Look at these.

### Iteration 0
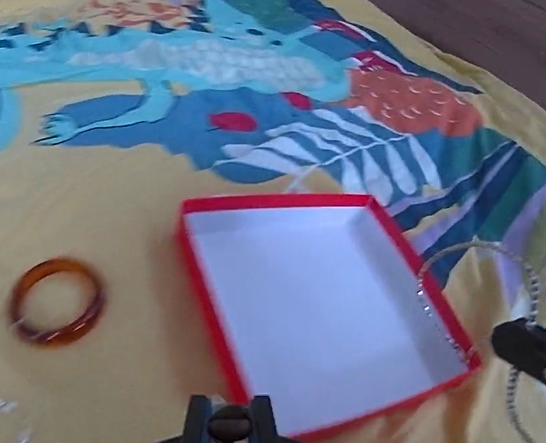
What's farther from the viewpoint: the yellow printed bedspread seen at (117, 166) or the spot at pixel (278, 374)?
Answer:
yellow printed bedspread seen at (117, 166)
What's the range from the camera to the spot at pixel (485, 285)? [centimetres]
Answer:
40.9
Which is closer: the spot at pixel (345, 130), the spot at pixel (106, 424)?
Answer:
spot at pixel (106, 424)
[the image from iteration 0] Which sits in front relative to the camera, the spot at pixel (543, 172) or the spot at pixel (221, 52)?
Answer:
spot at pixel (543, 172)

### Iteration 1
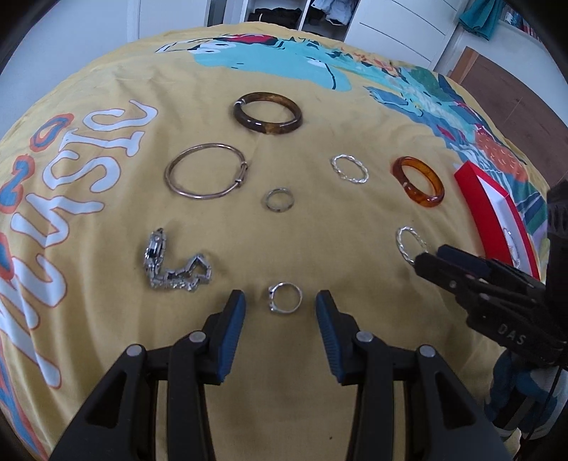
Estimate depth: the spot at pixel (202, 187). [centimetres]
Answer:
15.0
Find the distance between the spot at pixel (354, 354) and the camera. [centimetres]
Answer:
7.1
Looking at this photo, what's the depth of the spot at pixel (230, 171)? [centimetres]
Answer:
16.3

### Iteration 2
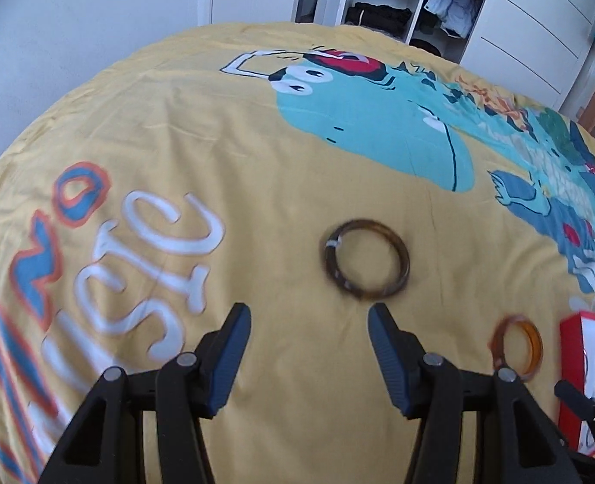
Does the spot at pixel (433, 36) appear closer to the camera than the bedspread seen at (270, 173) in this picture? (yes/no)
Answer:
No.
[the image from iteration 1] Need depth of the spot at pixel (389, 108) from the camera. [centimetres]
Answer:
31.0
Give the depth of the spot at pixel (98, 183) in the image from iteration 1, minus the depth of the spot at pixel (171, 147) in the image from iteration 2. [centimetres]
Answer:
-13.7
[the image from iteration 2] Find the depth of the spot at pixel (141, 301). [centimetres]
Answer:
17.3
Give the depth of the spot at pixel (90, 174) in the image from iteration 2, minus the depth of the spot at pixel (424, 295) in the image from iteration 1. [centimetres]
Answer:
8.9
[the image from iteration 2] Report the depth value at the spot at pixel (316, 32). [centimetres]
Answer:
66.1
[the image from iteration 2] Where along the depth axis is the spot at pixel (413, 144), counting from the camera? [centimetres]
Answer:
32.9
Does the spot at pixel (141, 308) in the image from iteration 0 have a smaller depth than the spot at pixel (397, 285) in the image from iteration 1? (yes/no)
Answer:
No.
